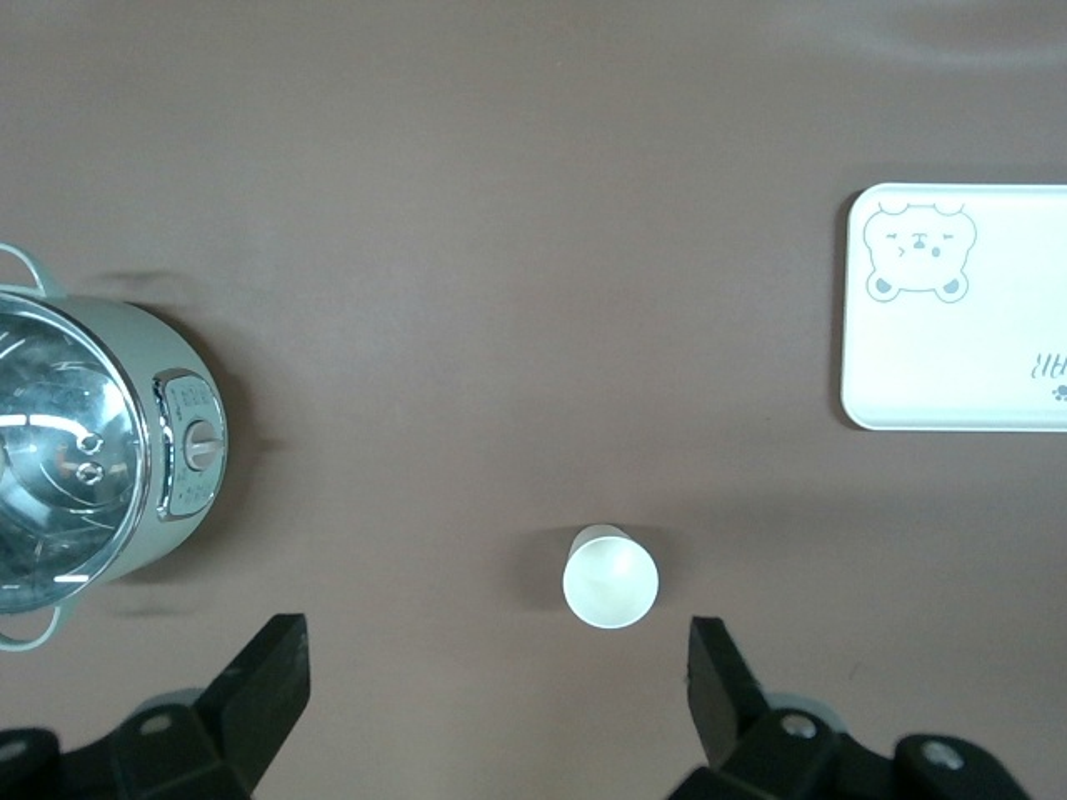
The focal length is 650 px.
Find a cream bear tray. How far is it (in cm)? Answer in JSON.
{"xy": [957, 267], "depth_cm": 58.4}
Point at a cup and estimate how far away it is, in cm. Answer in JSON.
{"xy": [609, 574], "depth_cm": 51.9}
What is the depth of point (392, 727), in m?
0.62
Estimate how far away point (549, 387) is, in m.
0.60
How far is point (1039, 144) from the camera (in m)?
0.58
